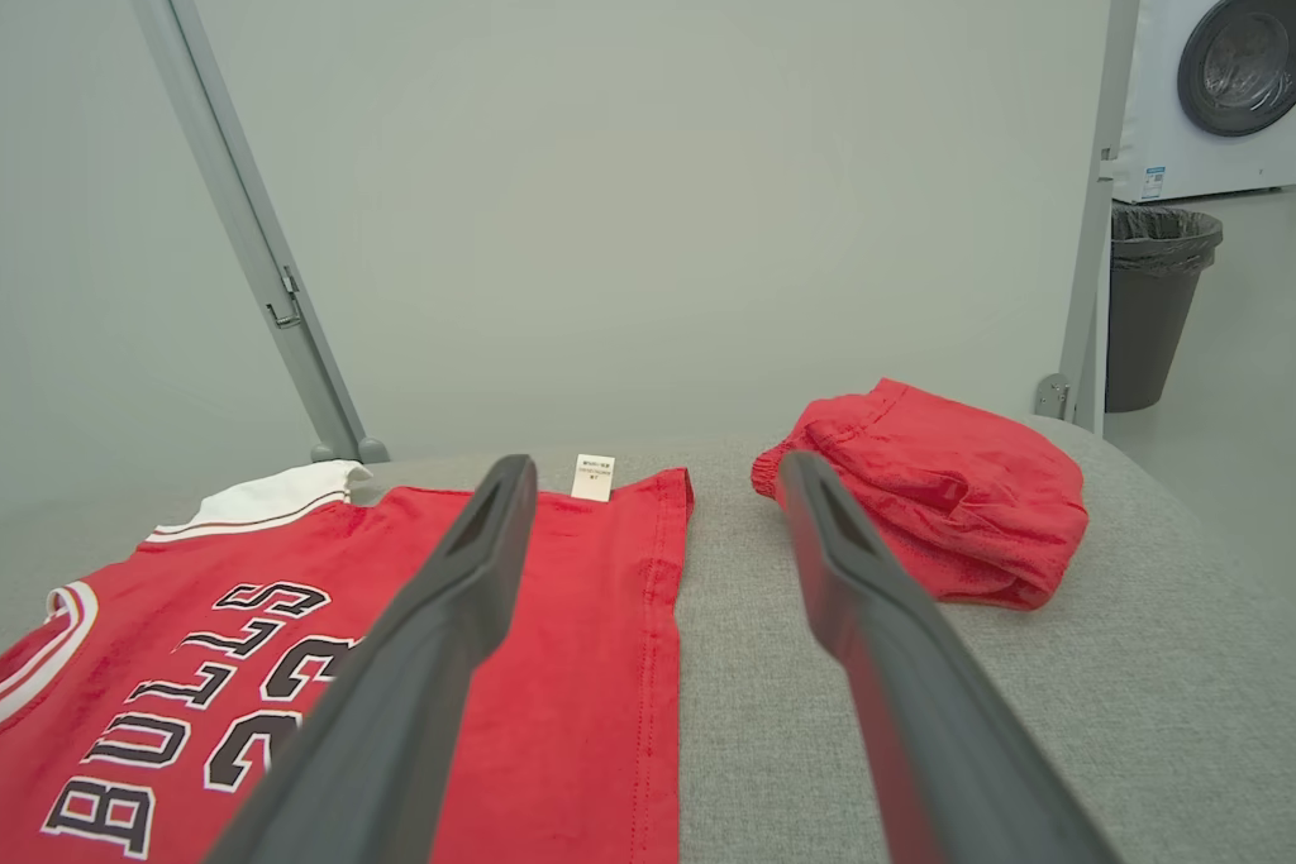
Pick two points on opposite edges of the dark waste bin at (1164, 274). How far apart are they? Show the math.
Physical size ≈ 33.5 cm
Opposite edges: (1160, 395), (1167, 208)
Apparent size = √((1167 − 1160)² + (395 − 208)²) = 187 px
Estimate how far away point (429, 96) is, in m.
0.670
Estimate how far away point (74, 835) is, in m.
0.253
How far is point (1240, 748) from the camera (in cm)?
22.3
